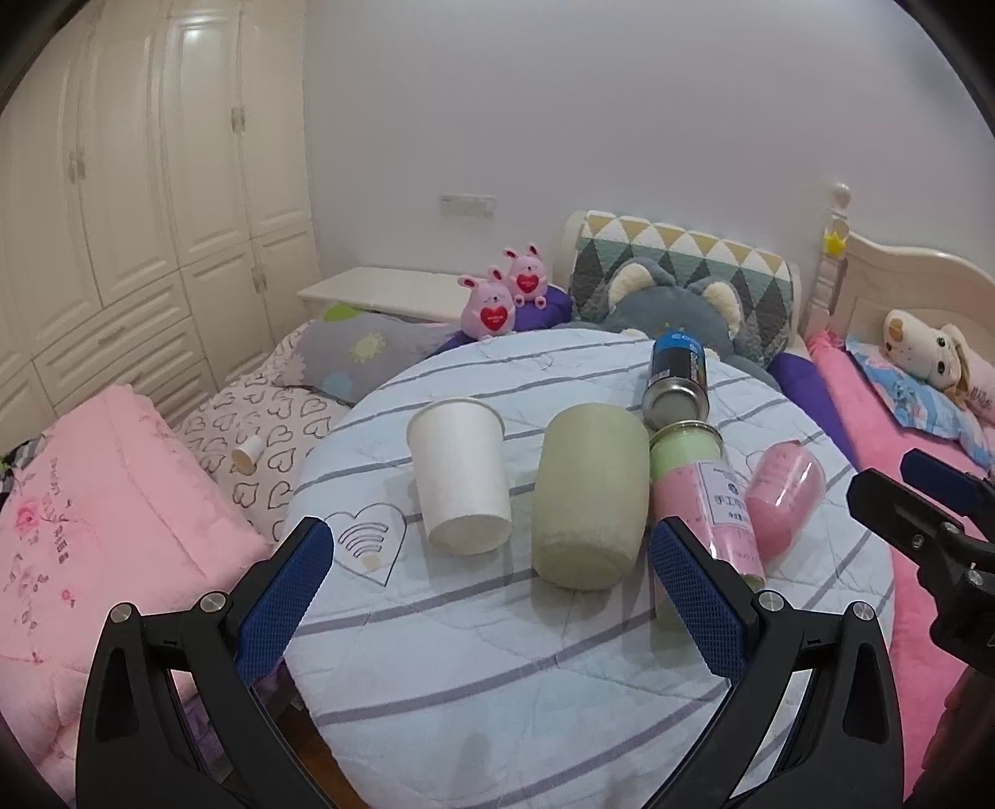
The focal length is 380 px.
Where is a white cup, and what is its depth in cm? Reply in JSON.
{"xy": [460, 479], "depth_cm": 22.4}
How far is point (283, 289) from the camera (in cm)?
172.7
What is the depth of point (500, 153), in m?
1.15
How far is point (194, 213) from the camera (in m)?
1.13
